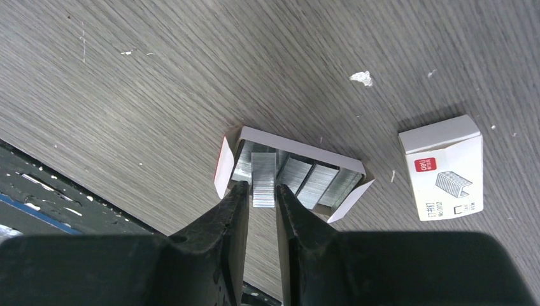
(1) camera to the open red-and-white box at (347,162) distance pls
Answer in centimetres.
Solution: 14.3 cm
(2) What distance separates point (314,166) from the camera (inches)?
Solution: 5.5 in
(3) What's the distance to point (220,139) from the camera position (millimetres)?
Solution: 151 mm
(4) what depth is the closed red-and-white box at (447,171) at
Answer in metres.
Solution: 0.126 m
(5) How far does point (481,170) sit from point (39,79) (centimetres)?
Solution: 21.7 cm
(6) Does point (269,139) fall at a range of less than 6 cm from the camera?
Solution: No
